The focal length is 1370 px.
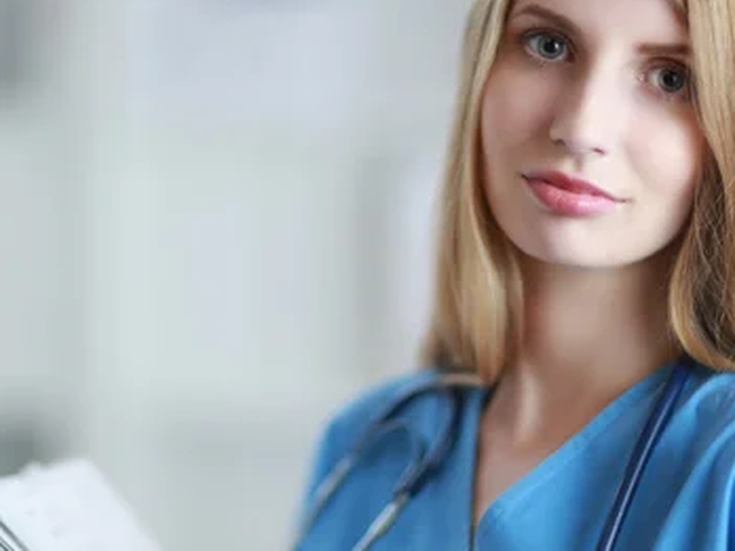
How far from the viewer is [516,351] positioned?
1144mm

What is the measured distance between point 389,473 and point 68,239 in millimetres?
1066

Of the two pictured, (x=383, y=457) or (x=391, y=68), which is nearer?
(x=383, y=457)

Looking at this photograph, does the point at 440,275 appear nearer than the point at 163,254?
Yes

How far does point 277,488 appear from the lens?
2.17m

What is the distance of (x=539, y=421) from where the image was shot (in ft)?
3.54

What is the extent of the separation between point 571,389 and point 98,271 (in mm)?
1198

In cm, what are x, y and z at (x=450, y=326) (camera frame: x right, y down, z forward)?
(8, 5, 124)

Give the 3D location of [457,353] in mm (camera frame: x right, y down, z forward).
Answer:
(80, 70, 1227)

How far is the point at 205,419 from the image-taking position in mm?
2132

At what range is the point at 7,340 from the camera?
2.18 metres

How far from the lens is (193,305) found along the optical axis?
7.02 feet

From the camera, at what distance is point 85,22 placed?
6.88ft

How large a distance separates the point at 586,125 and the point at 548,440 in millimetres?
254

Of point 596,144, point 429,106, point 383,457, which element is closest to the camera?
point 596,144

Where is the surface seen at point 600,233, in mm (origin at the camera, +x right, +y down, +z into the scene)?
(165, -30, 979)

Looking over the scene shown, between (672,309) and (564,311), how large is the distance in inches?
4.2

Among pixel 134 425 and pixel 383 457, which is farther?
pixel 134 425

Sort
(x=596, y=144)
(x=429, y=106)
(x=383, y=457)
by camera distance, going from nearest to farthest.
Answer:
(x=596, y=144), (x=383, y=457), (x=429, y=106)

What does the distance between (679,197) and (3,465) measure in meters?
1.67

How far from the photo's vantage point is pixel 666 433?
95cm

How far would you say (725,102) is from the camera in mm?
932

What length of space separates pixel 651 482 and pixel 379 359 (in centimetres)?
114
